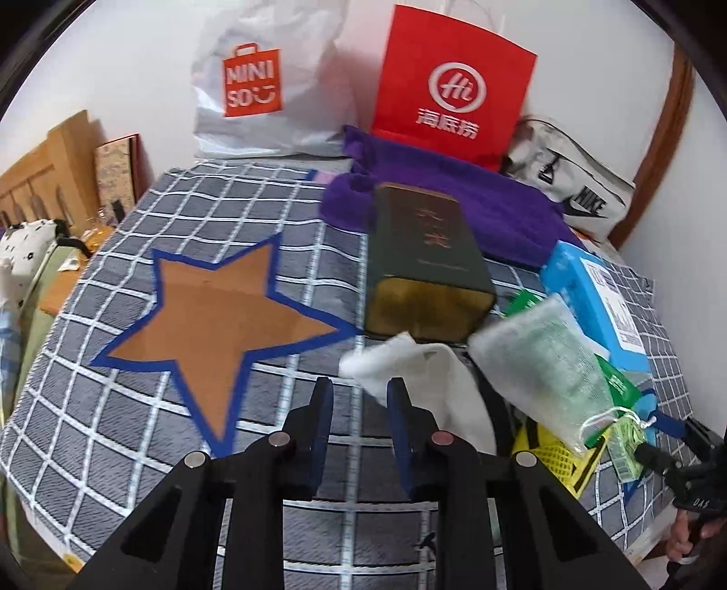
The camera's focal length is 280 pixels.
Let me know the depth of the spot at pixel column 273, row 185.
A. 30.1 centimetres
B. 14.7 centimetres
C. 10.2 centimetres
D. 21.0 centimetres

A. 30.1 centimetres

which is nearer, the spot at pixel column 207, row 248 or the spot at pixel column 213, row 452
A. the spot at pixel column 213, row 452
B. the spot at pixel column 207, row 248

A. the spot at pixel column 213, row 452

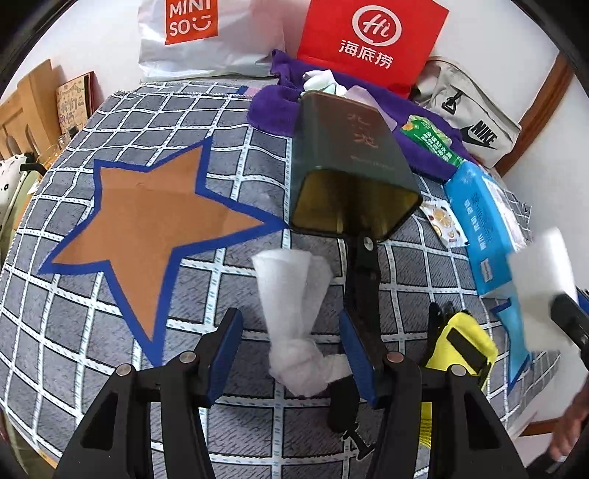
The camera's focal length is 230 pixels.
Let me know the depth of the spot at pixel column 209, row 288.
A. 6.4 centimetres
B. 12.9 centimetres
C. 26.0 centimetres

B. 12.9 centimetres

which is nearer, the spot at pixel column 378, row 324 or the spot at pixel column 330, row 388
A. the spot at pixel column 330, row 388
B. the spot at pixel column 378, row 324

A. the spot at pixel column 330, row 388

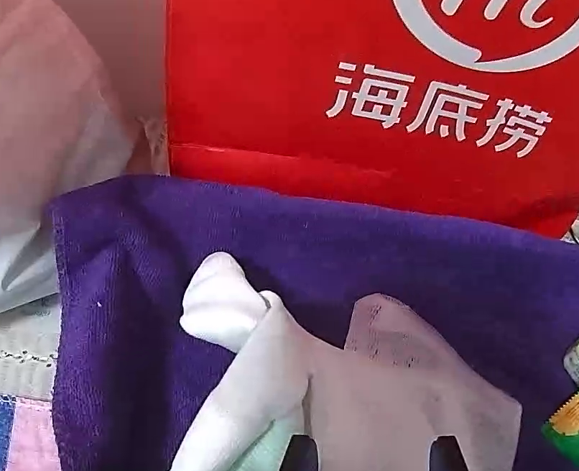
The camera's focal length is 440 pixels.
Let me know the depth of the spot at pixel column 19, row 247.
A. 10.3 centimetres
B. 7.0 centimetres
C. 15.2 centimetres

C. 15.2 centimetres

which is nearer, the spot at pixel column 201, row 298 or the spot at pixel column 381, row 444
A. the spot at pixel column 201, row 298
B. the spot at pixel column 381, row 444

B. the spot at pixel column 381, row 444

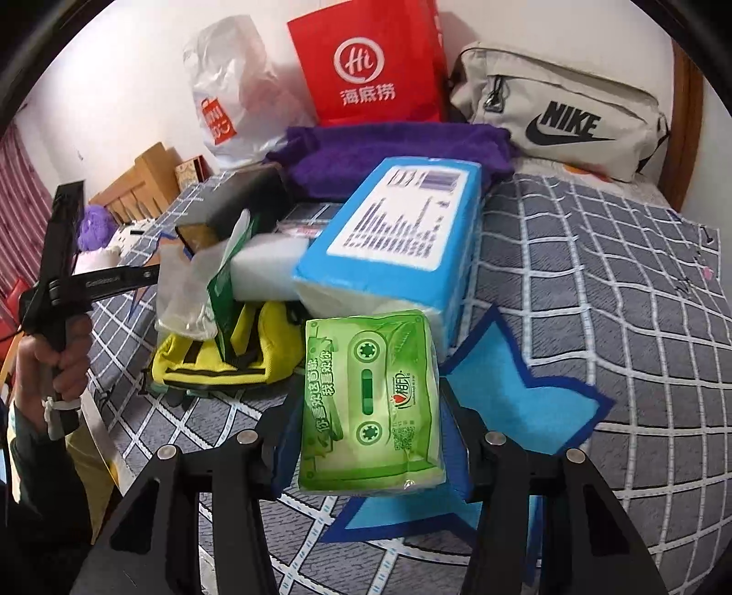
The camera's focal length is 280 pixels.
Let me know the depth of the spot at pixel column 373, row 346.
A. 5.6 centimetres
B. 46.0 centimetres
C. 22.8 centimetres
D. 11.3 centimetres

D. 11.3 centimetres

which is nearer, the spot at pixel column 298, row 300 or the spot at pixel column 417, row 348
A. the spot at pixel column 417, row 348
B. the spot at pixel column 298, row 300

A. the spot at pixel column 417, row 348

